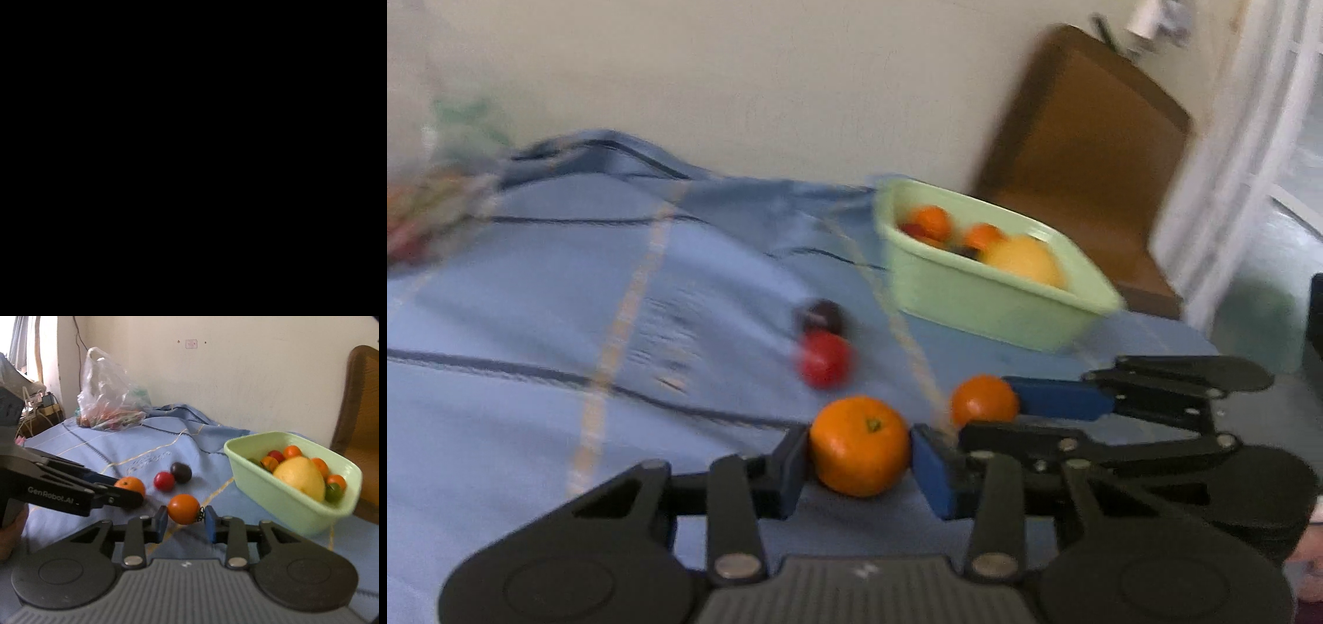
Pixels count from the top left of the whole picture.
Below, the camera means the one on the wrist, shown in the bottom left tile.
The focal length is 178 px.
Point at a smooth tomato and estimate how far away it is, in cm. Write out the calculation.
Location: (183, 509)
Opposite edges: (168, 503), (197, 514)
Span in the image = √((197 - 168)² + (514 - 503)²) = 31 px
Actual span ≈ 2.5 cm
Distance from the camera = focal length × actual span / span in the image = 178 × 2.5 / 31 = 14.4 cm
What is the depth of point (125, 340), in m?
0.441
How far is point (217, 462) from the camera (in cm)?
27.7
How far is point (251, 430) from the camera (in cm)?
36.9
